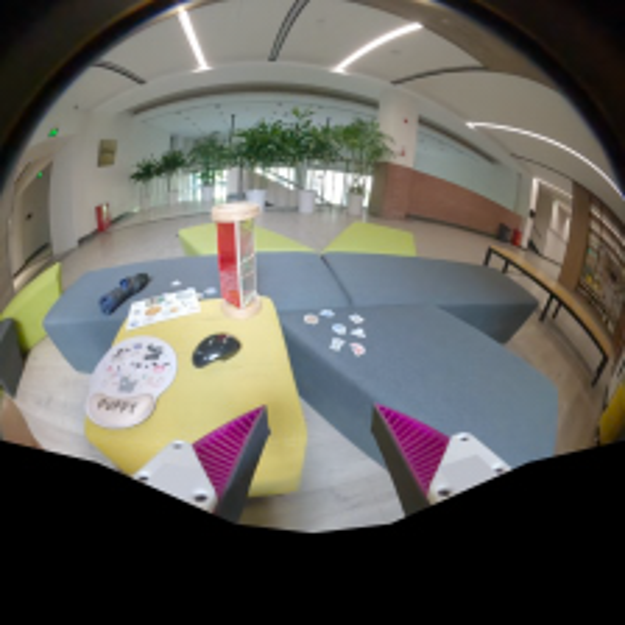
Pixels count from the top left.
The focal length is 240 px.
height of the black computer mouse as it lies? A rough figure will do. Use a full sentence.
As it sits, the black computer mouse is 1 inch tall.

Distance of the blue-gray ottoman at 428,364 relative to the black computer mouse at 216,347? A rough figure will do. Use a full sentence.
The straight-line distance between the black computer mouse at 216,347 and the blue-gray ottoman at 428,364 is 19 inches.

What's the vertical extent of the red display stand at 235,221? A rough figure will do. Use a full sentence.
The red display stand at 235,221 stands 10 inches high.

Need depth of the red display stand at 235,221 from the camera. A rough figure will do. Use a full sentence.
The depth at the red display stand at 235,221 is 17 inches.

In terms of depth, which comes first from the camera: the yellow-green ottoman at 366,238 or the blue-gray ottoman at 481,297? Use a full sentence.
Of the yellow-green ottoman at 366,238 and the blue-gray ottoman at 481,297, the lower depth value goes to the blue-gray ottoman.

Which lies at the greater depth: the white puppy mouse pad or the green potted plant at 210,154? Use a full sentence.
For the white puppy mouse pad versus the green potted plant at 210,154, the deeper object is the green potted plant.

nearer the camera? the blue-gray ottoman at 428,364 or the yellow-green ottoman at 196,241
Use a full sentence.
Weighing the blue-gray ottoman at 428,364 against the yellow-green ottoman at 196,241 for camera distance, the nearer is the blue-gray ottoman.

